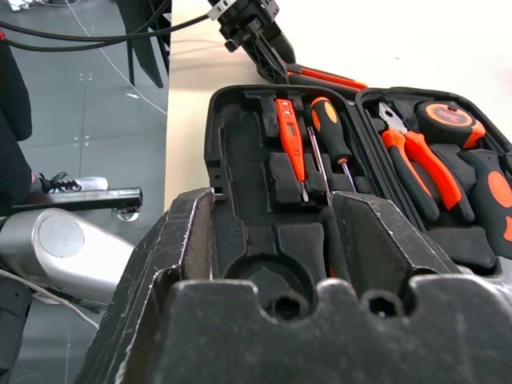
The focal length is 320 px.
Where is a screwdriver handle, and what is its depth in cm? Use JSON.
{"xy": [326, 119], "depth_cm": 30.3}
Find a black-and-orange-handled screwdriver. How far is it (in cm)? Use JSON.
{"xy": [491, 194], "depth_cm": 25.8}
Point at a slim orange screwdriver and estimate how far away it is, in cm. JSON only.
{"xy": [289, 126], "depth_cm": 29.6}
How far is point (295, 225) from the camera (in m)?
0.230
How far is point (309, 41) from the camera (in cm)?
45.9
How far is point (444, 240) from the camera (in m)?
0.233
